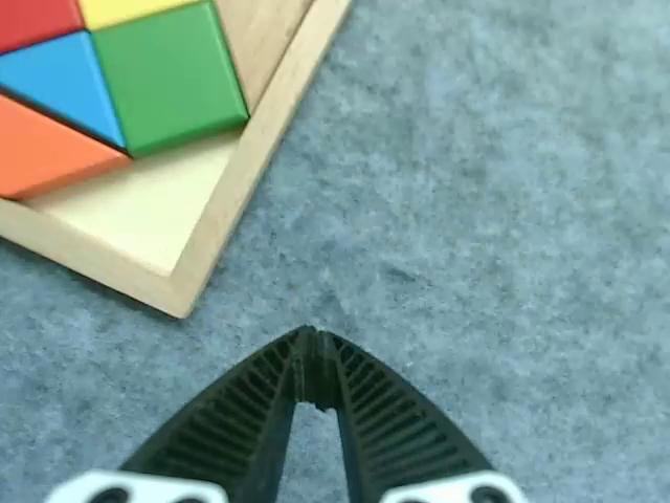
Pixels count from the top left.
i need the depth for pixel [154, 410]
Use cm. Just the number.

14.6

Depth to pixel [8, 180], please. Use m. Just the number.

0.134

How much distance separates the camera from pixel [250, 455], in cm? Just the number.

8.4

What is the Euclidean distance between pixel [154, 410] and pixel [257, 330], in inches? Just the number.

1.5

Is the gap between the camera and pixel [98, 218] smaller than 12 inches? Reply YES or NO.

YES

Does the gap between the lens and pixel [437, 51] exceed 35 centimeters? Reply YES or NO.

NO

